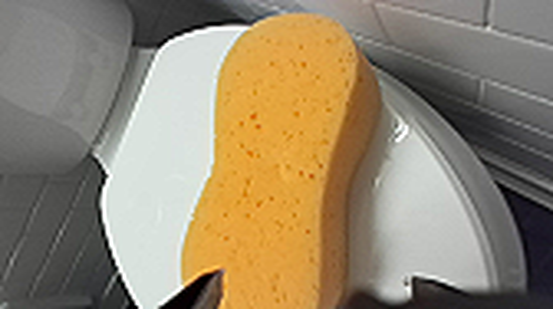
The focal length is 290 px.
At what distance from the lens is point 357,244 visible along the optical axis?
0.685 ft

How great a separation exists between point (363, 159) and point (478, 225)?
0.082m

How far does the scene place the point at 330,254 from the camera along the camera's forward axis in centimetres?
19.3

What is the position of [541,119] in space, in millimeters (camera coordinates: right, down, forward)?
(240, -33, 251)

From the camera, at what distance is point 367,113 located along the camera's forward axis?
7.85 inches

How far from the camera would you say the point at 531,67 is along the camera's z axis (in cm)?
19.3

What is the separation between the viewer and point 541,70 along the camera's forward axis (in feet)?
0.625

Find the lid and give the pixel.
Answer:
(156, 189)

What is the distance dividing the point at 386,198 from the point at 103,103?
465mm

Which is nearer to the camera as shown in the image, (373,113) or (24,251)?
(373,113)

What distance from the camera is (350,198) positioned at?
0.706ft

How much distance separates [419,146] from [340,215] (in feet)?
0.237

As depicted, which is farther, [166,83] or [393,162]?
[166,83]

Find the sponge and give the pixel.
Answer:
[281,166]

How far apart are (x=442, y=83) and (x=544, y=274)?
1.417ft

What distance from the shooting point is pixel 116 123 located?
0.476m

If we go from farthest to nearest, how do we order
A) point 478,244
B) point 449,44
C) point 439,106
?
point 439,106, point 449,44, point 478,244

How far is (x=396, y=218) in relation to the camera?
0.653 feet

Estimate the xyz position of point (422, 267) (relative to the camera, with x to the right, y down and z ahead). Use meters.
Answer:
(0.101, 0.073, 0.187)
